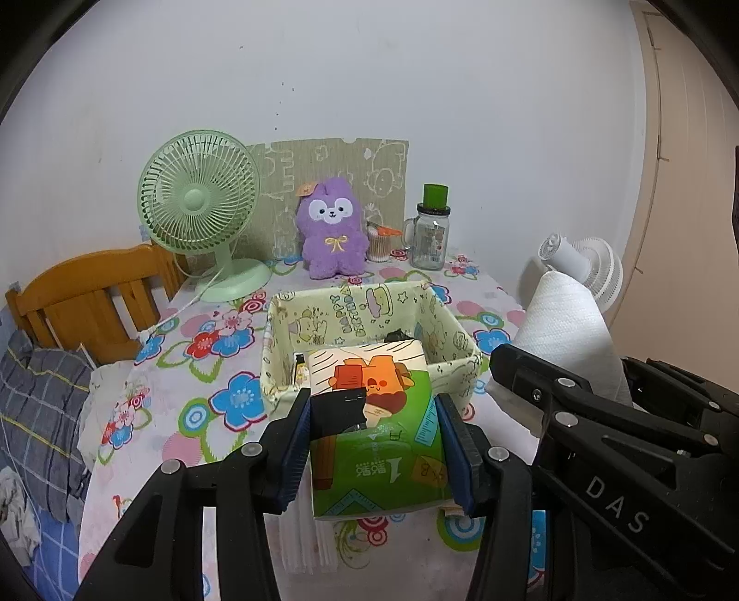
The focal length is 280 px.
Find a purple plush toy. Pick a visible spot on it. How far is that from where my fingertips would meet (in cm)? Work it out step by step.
Where the fingertips would meet: pixel (372, 397), depth ≈ 13.1 cm
Purple plush toy: pixel (329, 216), depth ≈ 53.5 cm
Forward = object depth − fingertip depth = 53.5 − 13.1 = 40.4 cm
Right of the fingertips ≈ -8.6 cm
Down from the fingertips ≈ -24.9 cm
Straight-line distance = √(forward² + right² + down²) = √(40.4² + (-8.6)² + (-24.9)²) = 48.2 cm
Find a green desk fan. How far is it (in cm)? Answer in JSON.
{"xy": [198, 186], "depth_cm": 33.2}
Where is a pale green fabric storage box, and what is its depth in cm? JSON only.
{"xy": [347, 315], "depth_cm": 35.1}
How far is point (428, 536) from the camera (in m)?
0.19
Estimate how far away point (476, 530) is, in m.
0.19
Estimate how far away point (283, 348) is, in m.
0.30
